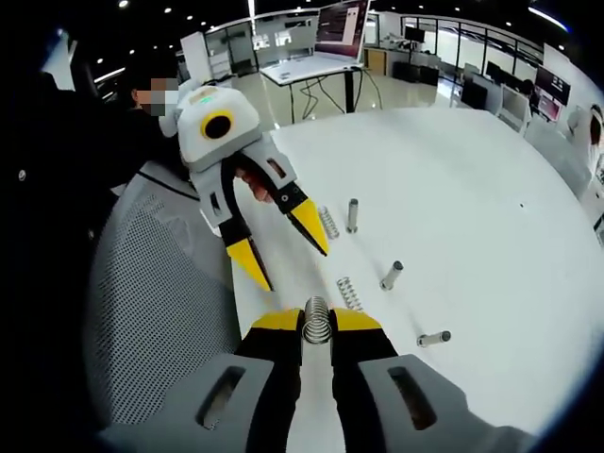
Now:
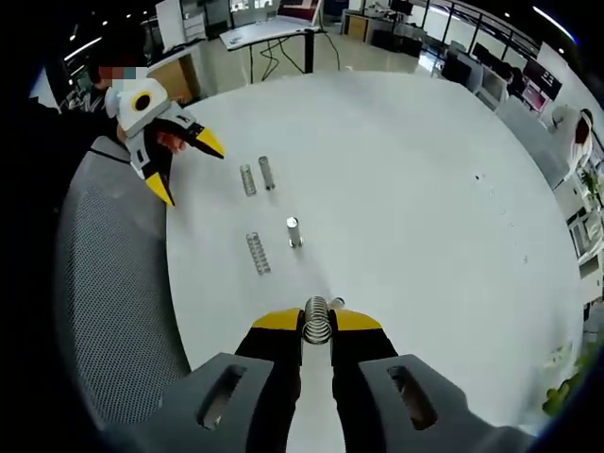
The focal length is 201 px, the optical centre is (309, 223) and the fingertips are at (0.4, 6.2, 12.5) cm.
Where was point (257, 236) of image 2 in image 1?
[348, 280]
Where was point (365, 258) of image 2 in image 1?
[447, 294]
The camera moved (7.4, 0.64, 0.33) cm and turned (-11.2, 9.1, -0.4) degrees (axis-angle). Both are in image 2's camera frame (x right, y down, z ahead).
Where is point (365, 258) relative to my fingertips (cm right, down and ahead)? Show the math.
In image 1: (447, 294)
Lens distortion: too large to triangulate
Depth by eye ≈ 23.8 cm
Right of the camera ≈ 7.0 cm
Down from the camera ≈ 4.3 cm
From the fingertips = (right, down, depth) - fingertips = (7.0, 4.3, 23.8) - (0.4, 6.2, 12.5) = (6.6, -1.9, 11.3) cm
Would closing now pinch that exact spot? no
